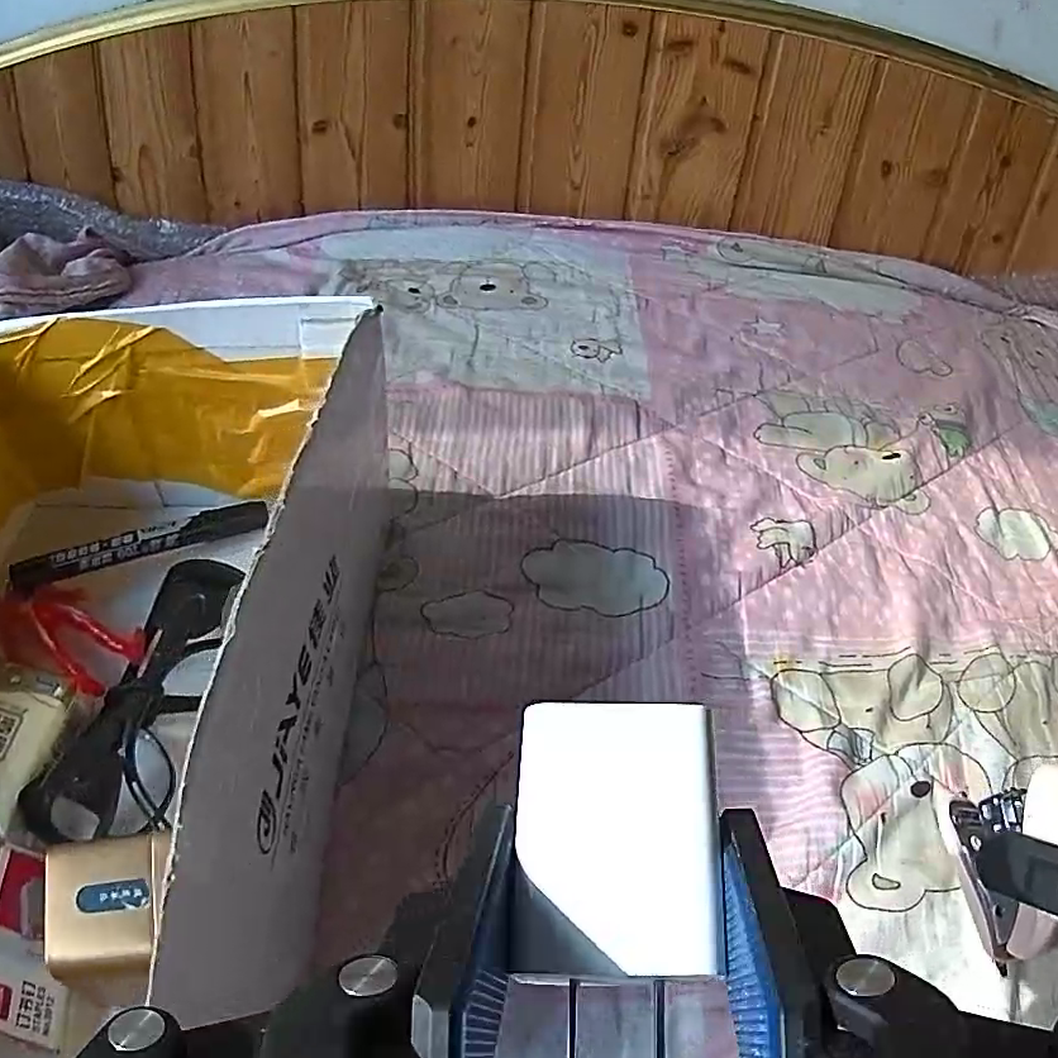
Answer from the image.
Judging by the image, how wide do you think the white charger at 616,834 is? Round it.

3 centimetres

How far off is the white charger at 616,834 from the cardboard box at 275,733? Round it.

13 centimetres

